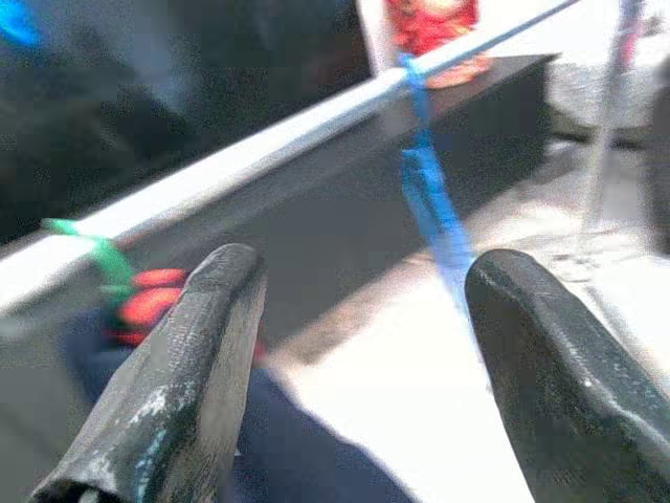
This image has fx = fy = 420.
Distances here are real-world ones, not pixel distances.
How far is point (96, 115) to point (206, 354)? Reply in plain English.
That's roughly 956mm.
Point (161, 326) is how far from the camera? Reply in plain English.
About 66mm.
Of point (206, 354) and point (424, 446), which has the smaller depth? Reply in plain English.
Point (206, 354) is closest.
Which lies at a shorter distance from the camera: point (429, 428) or point (188, 330)? Reply in plain English.
Point (188, 330) is nearer the lens.
Work out whether point (96, 115) or point (555, 297) is the more distant one. Reply in plain English.
Point (96, 115), I'd say.
